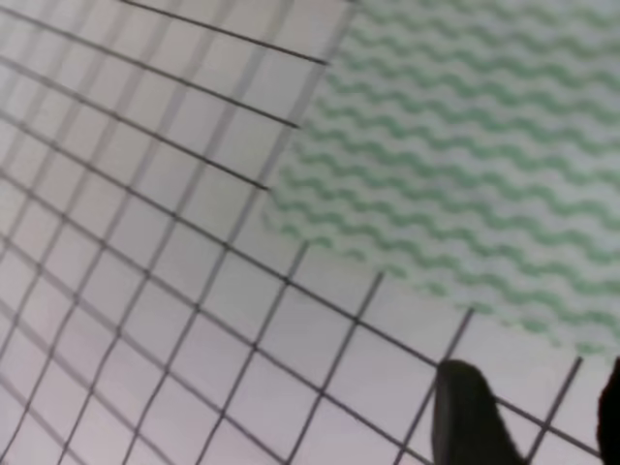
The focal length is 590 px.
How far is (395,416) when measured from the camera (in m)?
0.285

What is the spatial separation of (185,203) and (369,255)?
0.438ft

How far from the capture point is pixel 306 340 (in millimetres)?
317

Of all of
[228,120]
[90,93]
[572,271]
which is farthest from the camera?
[90,93]

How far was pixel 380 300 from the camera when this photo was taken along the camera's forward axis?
0.300 m

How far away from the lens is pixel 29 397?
16.07 inches

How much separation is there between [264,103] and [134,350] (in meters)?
0.175

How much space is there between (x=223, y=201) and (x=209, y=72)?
9.3 centimetres

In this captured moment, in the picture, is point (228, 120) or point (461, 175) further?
point (228, 120)

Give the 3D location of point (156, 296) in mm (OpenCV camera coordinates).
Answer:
(-90, 30, 372)

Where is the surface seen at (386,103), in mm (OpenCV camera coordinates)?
(47, -80, 322)

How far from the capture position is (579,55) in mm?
278

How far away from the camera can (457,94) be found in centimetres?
30.3

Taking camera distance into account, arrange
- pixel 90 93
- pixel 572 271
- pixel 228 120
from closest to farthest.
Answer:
pixel 572 271
pixel 228 120
pixel 90 93

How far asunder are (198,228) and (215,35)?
133 mm

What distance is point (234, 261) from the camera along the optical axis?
0.350 metres

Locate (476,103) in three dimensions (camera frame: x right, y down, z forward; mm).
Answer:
(88, -74, 298)

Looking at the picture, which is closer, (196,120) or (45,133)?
(196,120)

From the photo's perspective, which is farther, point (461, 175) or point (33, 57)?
point (33, 57)

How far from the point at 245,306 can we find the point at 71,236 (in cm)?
15.9

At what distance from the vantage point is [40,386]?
1.331 feet

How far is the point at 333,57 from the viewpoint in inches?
13.61
